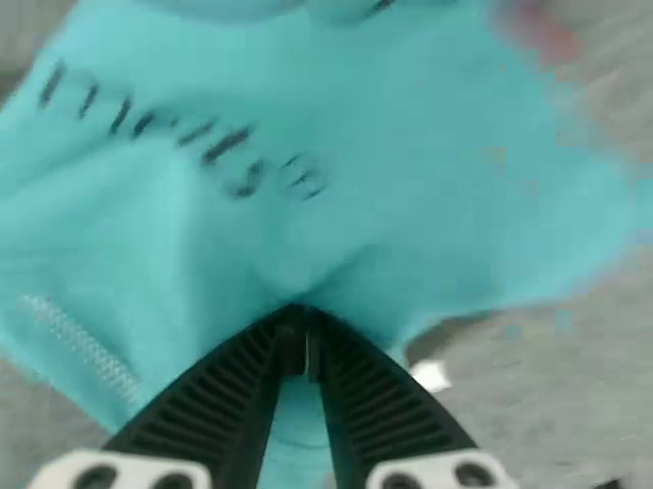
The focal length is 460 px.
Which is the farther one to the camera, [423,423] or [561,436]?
[561,436]

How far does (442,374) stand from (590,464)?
0.108 meters

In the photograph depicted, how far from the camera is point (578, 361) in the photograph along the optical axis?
240 millimetres

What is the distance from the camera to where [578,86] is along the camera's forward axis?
0.208 metres

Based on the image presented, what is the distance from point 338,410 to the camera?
94mm

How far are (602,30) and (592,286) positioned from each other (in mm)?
120

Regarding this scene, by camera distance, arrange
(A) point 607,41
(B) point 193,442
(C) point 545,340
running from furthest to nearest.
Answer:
1. (C) point 545,340
2. (A) point 607,41
3. (B) point 193,442

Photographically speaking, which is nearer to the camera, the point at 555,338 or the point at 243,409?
the point at 243,409

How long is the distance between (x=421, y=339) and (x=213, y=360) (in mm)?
144

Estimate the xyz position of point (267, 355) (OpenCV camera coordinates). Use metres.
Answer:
(-0.016, 0.026, 0.110)

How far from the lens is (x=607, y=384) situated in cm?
24.6

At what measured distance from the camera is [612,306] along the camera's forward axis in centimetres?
23.5

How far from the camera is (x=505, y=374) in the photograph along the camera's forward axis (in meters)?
0.238

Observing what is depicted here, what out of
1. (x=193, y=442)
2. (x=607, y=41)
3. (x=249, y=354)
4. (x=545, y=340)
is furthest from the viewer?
(x=545, y=340)

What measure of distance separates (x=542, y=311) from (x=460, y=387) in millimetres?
57

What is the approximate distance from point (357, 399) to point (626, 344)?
208mm

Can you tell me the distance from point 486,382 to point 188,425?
18.9 centimetres

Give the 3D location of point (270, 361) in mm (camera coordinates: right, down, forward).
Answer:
(-16, 28, 109)

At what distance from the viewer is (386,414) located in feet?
0.298

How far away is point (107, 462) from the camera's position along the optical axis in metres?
0.072

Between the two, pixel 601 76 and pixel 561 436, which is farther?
pixel 561 436

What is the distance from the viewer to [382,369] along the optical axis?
0.345 feet

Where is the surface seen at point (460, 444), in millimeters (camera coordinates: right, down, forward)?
(22, 35, 82)
